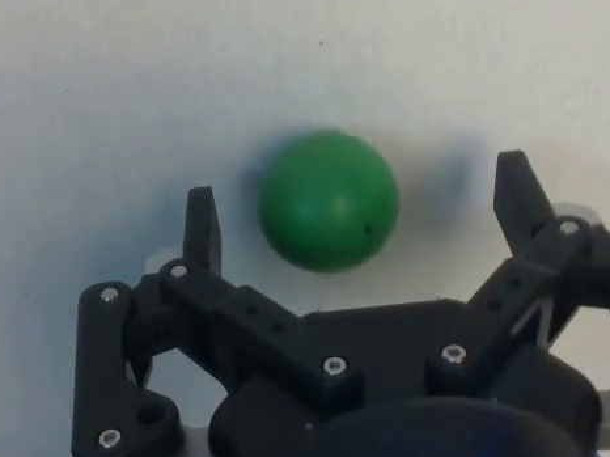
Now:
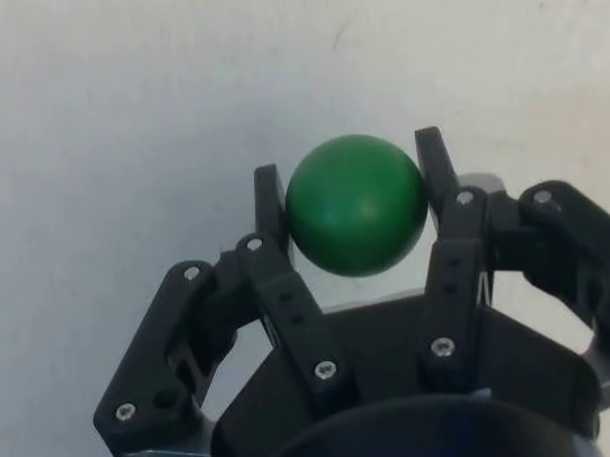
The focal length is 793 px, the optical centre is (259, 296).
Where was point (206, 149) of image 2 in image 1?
[262, 104]
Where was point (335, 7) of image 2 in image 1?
out of view
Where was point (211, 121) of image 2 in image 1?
[279, 60]
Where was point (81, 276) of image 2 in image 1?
[43, 271]
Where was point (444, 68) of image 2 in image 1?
out of view
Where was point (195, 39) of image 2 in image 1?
out of view
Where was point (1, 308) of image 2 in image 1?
out of view
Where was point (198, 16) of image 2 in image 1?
out of view
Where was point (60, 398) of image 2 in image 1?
out of view
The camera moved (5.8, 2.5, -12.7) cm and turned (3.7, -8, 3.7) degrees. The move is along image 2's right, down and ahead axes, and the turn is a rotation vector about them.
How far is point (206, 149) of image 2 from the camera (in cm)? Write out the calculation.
In image 1: (262, 104)
Lens distortion: small
With the camera's turn undone = (262, 104) rotated by (-3.7, 8, -3.7) degrees = (362, 153)
Parallax in x = 362 − 206 = 156 px
Pixels from centre = 362 − 259 = 103 px
Depth = (focal length × move right − pixels from centre × move ahead) ÷ parallax = (793 × 5.8 − 103 × (-12.7)) ÷ 156 = (4599.4 − (-1308.1)) ÷ 156 = 5907.5 ÷ 156 = 37.9 cm
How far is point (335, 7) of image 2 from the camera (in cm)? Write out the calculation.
In image 1: out of view, so can't triangulate
Estimated depth ≈ 33.5 cm
